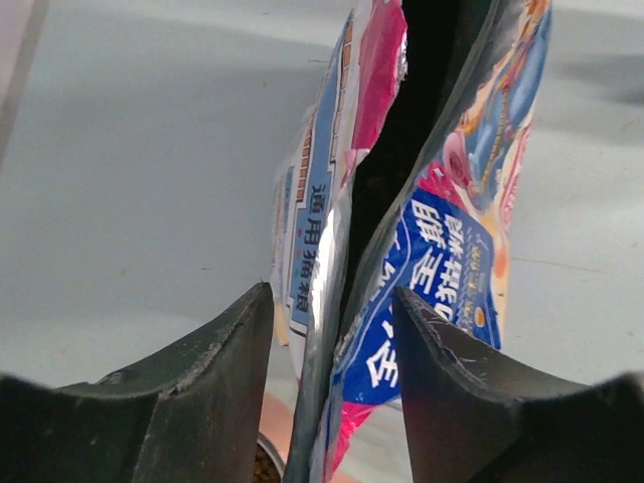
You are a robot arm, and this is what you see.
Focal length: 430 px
Between the point at 574,152 and the point at 6,34, the more distant from the lens is the point at 6,34.
The additional distance from the camera to the point at 59,21, beyond the point at 227,389, is 15.5 in.
From the lens, the point at 626,62 is about 16.6 in away.
In camera coordinates, the point at 549,56 has a depth of 16.9 in.
The z-distance from the camera to the point at 32,220 is 17.4 in.
